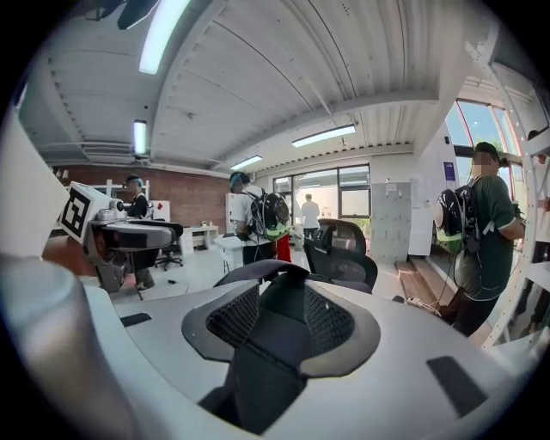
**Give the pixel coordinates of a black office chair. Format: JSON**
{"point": [344, 244]}

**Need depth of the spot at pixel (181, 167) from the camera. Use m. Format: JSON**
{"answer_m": 3.26}

